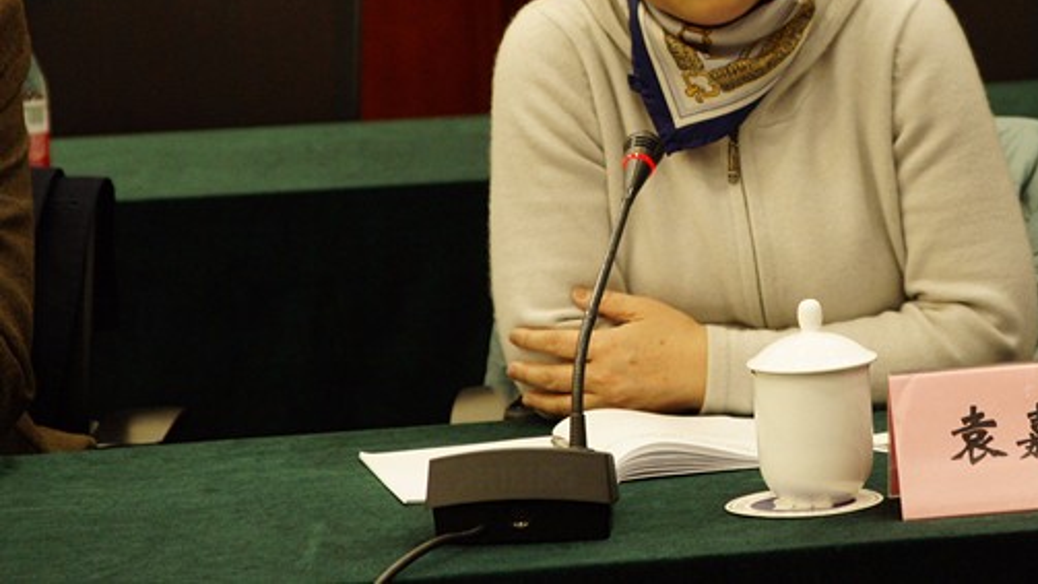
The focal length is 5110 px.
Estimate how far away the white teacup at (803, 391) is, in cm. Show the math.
Edge pixels: (811, 299), (811, 508)
Physical span ~ 13.7 cm
Span in pixels = 508 - 299 = 209 px
Distance = focal length * physical span / span in pixels = 5110 * 13.7 / 209 = 335.0 cm
